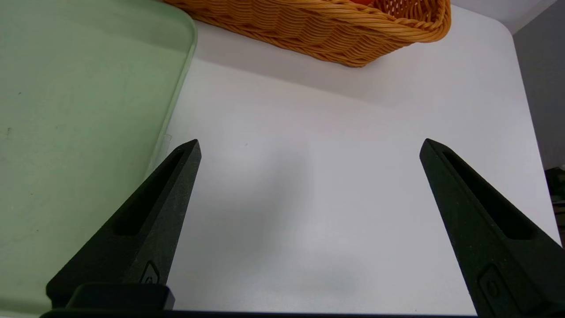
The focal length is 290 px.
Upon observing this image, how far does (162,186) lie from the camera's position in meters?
0.091

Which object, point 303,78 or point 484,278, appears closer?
point 484,278

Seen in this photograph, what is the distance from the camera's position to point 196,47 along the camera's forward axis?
0.278 metres

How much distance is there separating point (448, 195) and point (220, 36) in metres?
0.267

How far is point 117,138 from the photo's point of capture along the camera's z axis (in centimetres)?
22.8

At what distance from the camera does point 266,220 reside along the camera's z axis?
9.13 inches

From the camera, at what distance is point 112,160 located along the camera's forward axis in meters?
0.220

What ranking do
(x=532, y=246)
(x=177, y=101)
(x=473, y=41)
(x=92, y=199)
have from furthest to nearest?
1. (x=473, y=41)
2. (x=177, y=101)
3. (x=92, y=199)
4. (x=532, y=246)

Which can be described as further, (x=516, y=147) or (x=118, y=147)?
(x=516, y=147)

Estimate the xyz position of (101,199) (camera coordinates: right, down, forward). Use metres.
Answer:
(-0.134, 0.028, 0.209)

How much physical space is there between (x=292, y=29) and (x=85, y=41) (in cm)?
18.6

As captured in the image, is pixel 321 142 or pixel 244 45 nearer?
pixel 321 142

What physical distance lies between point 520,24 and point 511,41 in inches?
1.95

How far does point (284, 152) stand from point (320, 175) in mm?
38

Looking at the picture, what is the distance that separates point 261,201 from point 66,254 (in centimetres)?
13.9

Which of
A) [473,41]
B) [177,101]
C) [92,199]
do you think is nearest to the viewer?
[92,199]

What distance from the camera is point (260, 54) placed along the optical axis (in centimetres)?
29.3

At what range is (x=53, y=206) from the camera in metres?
0.200

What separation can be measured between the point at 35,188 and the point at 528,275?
0.269 m

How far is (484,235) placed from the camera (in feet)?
0.247

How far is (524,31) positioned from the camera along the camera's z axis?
48.2 cm

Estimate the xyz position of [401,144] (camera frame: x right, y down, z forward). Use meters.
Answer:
(0.119, -0.017, 0.292)

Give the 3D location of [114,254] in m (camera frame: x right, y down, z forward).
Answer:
(-0.039, 0.021, 0.065)
